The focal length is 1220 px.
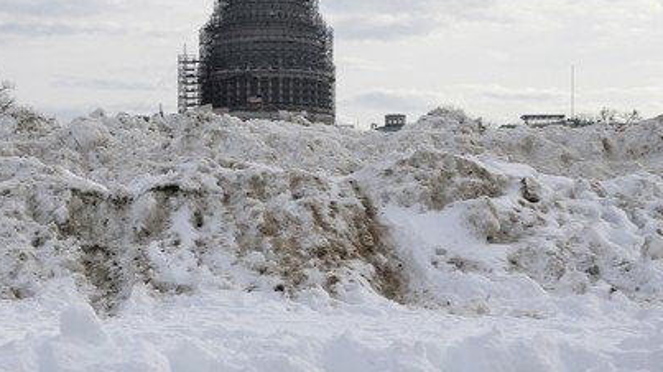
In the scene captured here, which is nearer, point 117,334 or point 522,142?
point 117,334

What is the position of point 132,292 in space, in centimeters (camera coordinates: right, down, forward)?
(-164, 87, 997)

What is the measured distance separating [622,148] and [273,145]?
710 centimetres

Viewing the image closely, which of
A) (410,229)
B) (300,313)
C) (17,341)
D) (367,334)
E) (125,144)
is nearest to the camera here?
(17,341)

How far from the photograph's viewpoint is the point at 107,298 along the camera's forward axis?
10501 mm

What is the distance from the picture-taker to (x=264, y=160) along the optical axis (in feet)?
66.7

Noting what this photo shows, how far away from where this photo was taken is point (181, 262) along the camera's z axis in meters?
11.0

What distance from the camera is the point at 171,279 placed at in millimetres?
10742

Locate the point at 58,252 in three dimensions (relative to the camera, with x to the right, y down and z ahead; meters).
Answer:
(-2.50, 0.61, 11.11)

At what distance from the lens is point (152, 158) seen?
770 inches

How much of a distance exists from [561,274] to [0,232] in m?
5.35

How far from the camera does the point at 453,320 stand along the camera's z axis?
9.66 metres

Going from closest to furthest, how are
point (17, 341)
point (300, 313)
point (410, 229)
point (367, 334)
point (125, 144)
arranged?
point (17, 341) < point (367, 334) < point (300, 313) < point (410, 229) < point (125, 144)

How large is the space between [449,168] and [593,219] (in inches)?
65.9

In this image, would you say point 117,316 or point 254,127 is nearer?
point 117,316

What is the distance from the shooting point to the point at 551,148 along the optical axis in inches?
924

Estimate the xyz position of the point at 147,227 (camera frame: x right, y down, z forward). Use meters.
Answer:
(-1.79, 0.41, 11.79)

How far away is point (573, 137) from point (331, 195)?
1306 cm

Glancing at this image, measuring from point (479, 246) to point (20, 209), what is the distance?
180 inches

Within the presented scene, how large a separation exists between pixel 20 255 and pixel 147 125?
12.6 meters

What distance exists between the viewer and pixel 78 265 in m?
11.0

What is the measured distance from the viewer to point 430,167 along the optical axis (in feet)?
45.3

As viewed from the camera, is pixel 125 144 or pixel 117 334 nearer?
pixel 117 334
